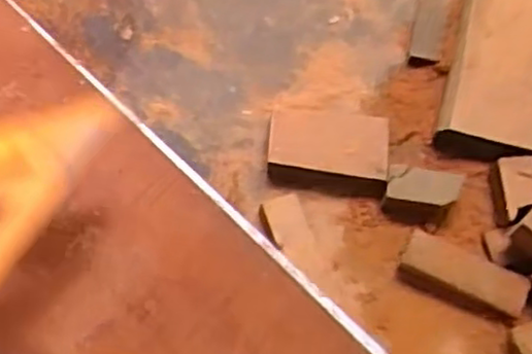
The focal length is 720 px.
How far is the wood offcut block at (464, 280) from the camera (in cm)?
106.1
